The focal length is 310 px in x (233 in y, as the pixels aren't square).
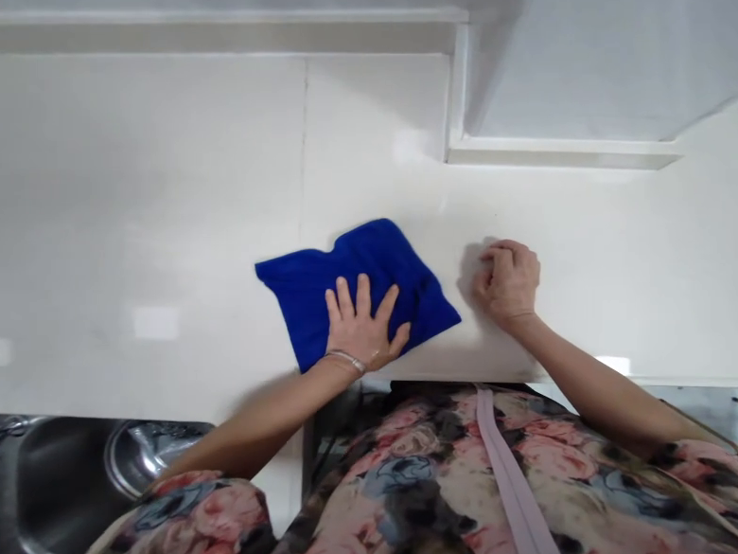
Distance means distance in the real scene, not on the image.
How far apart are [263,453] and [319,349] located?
0.158 metres

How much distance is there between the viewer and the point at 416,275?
0.417 metres

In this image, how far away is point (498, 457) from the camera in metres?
0.208

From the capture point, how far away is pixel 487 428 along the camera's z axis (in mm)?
266

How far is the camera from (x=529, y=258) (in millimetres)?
373

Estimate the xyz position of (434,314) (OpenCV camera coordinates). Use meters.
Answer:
(0.089, 0.067, 0.406)

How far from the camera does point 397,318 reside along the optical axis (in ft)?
1.348

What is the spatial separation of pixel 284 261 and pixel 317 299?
0.266 feet

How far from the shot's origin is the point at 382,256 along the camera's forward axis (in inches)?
16.76

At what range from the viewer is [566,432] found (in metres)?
0.226

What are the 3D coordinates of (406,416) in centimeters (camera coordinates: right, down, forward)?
(4.3, 21.3, 33.8)

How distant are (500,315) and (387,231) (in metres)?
0.211

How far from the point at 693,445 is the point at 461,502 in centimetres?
20.6

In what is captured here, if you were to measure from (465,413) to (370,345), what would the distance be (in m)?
0.151

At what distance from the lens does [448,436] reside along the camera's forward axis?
10.23 inches

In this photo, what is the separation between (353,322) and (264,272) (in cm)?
14.9

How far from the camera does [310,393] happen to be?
0.352 meters

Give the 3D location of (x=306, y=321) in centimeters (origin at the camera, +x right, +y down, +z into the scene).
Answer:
(-8.3, 8.0, 41.9)
